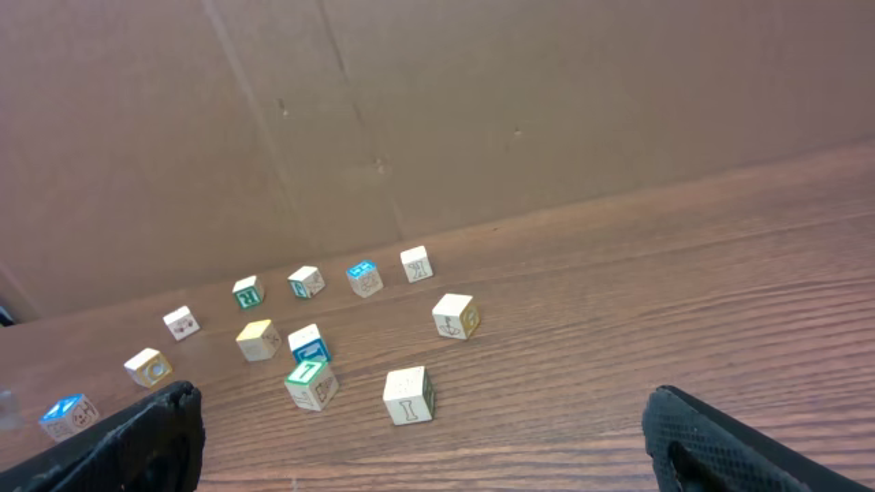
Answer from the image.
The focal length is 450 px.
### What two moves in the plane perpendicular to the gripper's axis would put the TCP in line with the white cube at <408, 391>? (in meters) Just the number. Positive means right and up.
[-0.020, -0.164]

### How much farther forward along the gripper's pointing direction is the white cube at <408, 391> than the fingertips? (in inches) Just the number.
7.1

